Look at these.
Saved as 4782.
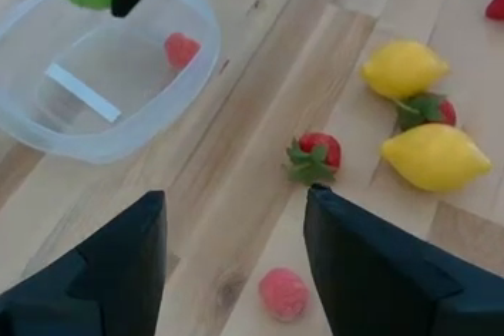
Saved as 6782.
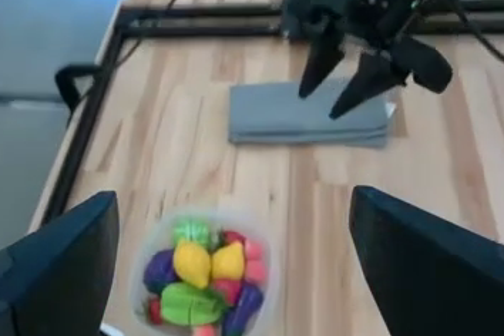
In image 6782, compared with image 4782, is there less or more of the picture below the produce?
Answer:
less
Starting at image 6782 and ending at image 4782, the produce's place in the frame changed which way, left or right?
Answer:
right
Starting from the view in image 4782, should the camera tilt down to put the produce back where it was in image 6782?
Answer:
no
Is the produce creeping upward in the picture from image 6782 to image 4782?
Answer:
yes
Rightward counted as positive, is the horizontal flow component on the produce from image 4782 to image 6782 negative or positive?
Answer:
negative
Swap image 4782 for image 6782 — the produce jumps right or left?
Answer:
left
